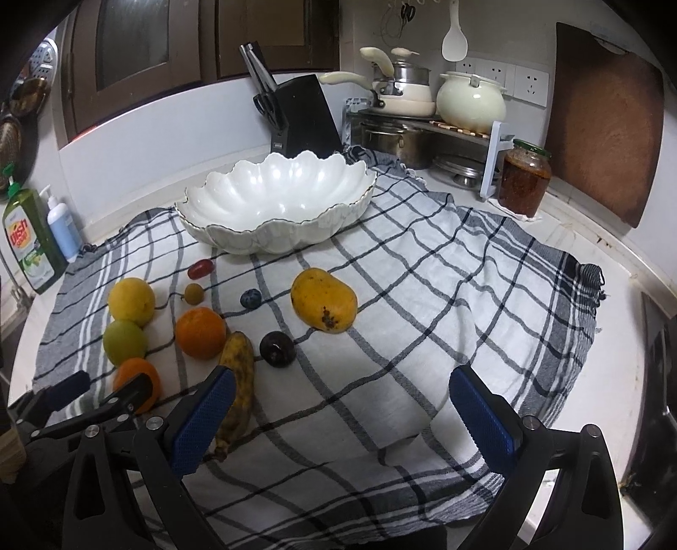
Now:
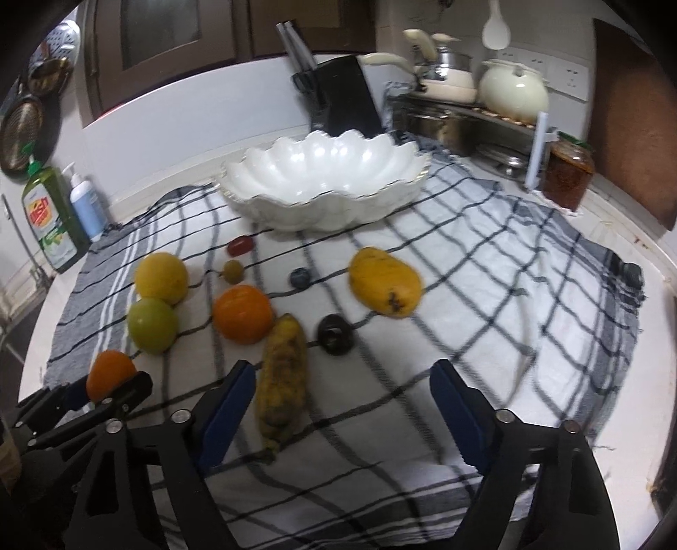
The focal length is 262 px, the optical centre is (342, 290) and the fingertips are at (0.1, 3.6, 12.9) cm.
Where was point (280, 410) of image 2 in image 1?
[229, 415]
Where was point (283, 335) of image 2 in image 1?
[232, 351]
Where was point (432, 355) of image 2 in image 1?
[366, 366]
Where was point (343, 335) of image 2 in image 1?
[283, 350]
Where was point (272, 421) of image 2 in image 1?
[222, 424]
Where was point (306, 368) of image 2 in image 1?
[253, 379]
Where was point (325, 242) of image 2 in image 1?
[276, 263]
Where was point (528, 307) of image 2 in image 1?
[466, 317]
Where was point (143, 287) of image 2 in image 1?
[116, 310]
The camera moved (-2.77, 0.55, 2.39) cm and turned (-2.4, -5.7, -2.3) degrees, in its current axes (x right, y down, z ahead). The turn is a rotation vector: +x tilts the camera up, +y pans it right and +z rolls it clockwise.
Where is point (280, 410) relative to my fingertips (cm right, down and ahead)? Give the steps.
Match in image 1: (229, 415)
Lens distortion: too large to triangulate
Depth ~ 13.2 cm
Right of the camera ~ -3.4 cm
Down from the camera ~ 6.7 cm
From the fingertips = (right, down, depth) - fingertips = (-3.4, 6.7, 13.2) - (0.1, 3.6, 12.9) = (-3.5, 3.1, 0.3) cm
Between the fingers? no
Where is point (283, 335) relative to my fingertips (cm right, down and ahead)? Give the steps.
Match in image 1: (232, 351)
Lens distortion: too large to triangulate
Depth ~ 16.7 cm
Right of the camera = (x - centre x) * depth / focal length = (283 - 342) * 16.7 / 262 = -3.8 cm
Down from the camera = (y - centre y) * depth / focal length = (335 - 290) * 16.7 / 262 = 2.9 cm
From the fingertips = (right, down, depth) - fingertips = (-3.8, 2.9, 16.7) - (0.1, 3.6, 12.9) = (-3.9, -0.7, 3.8) cm
Between the fingers? no
